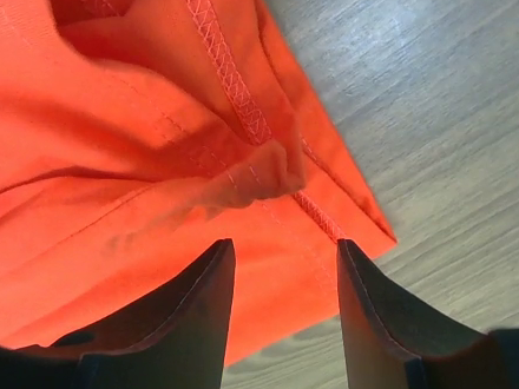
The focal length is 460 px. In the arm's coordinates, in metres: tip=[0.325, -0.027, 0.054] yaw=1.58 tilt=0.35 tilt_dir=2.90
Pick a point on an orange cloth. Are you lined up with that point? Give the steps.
Orange cloth: at (115, 127)
Where the gripper would land: (279, 203)
Error right in the picture ≈ -0.051 m
Error up in the picture ≈ 0.036 m
Picture right, in the arm's axes = (cos(yaw), sin(yaw)) = (cos(1.58), sin(1.58)) = (-0.009, 1.000)
Picture up, in the arm's axes = (-sin(yaw), cos(yaw)) = (-1.000, -0.009)
Move = error right * picture right + error up * picture up = -0.051 * (-0.009, 1.000) + 0.036 * (-1.000, -0.009) = (-0.036, -0.051) m
Target = tip + move = (0.325, -0.027) + (-0.036, -0.051) = (0.289, -0.078) m
Length of the move = sqrt((-0.036)^2 + (-0.051)^2) = 0.062 m
Lined up (within 0.02 m)? 0.062 >= 0.02, so no
